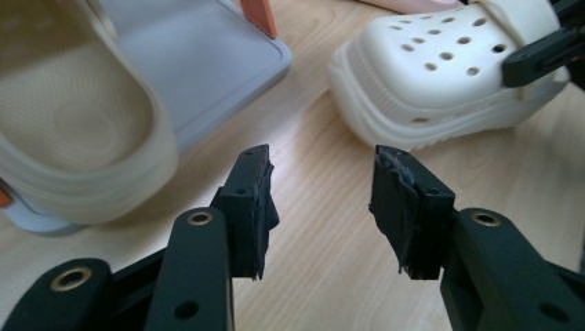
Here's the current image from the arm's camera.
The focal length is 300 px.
The spot at column 511, row 145 vs the spot at column 363, row 309: is the first one nearer the camera?
No
In this photo, does the spot at column 82, row 102 lie less than 7 cm from the point the shot was taken from?
No
Which is the far one, the spot at column 236, row 153 or the spot at column 25, row 167?
The spot at column 236, row 153
Judging by depth only, is the spot at column 209, row 135 nearer to the viewer than the spot at column 536, row 197?
Yes
In three-dimensional space, how far apart are the spot at column 82, row 102 and the spot at column 363, row 309? Give it in cm.
22.1 cm
How far apart, point to point, are the spot at column 511, row 145 and the spot at column 536, row 197? Give it in cm.
6.1 cm
